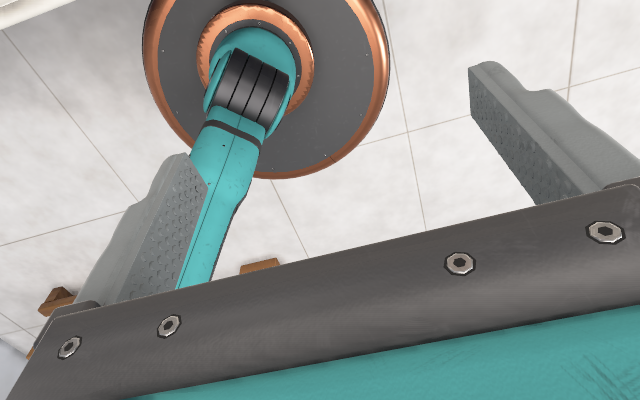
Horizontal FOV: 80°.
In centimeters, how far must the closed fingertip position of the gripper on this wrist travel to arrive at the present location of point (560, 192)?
8.6

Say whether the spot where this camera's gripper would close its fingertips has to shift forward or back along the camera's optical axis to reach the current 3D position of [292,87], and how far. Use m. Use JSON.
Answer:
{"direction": "forward", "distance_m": 0.637}

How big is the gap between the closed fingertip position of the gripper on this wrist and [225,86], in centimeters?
54.8

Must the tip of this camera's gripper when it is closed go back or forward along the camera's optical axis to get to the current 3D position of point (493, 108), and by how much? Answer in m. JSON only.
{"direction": "back", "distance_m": 0.034}

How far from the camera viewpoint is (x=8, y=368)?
7.615ft

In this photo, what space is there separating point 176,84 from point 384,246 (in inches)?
37.76

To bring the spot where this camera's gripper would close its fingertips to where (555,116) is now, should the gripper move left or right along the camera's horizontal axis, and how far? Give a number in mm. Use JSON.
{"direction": "right", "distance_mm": 59}

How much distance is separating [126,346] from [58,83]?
1.62 m

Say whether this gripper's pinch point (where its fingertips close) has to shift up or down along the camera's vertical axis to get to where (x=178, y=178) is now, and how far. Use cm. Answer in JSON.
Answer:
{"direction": "down", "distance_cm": 1.8}

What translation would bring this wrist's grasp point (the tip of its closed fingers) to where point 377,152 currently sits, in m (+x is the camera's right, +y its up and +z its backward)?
(0.234, 0.168, -1.410)

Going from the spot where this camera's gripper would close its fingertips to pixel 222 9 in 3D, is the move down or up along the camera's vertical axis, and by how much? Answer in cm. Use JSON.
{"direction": "up", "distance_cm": 36.4}

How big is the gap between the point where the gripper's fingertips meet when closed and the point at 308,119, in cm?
84.6

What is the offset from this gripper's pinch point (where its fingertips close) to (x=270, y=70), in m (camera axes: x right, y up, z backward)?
(-0.091, 0.207, -0.535)

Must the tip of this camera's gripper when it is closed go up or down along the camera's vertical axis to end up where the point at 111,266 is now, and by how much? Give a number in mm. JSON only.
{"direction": "down", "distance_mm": 45}

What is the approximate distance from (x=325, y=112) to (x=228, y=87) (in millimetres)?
362

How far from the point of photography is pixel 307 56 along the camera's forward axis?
83.0cm

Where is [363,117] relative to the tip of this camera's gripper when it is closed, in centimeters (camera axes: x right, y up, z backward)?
(11.0, 18.5, -82.7)

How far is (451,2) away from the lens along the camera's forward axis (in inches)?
47.90

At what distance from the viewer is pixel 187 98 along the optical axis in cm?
93.3

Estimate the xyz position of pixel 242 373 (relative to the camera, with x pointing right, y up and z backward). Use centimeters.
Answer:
(-1.2, -2.6, -5.7)
